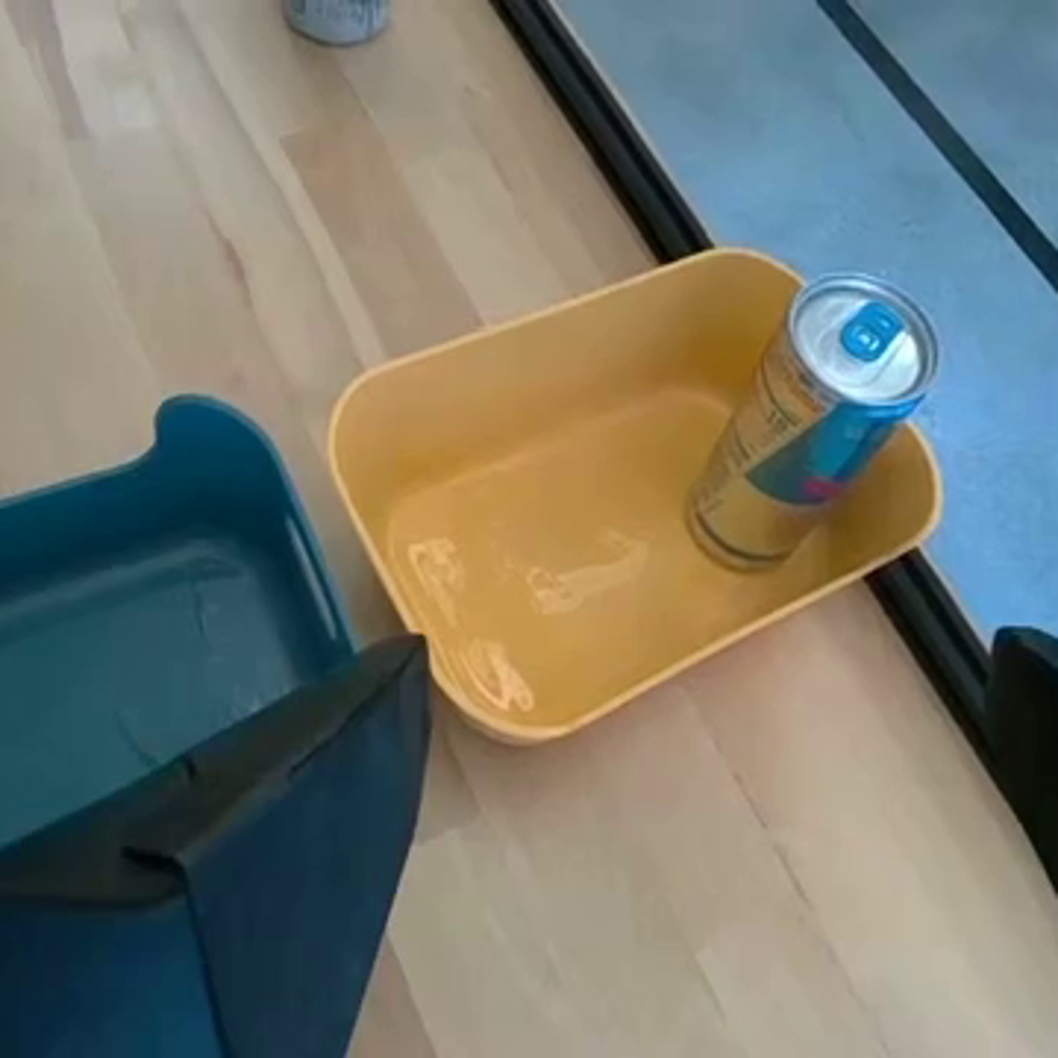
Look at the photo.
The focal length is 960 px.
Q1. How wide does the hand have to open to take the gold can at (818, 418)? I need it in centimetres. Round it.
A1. around 5cm

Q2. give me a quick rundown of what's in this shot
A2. A drink can stands in a yellow bin on a wooden surface, with a teal bin beside it, part of another can at the top, and dark gripper fingers at the edges.

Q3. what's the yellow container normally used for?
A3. Holding or storing small items.

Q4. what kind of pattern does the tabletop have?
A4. It has a light wood-grain pattern made up of joined planks.

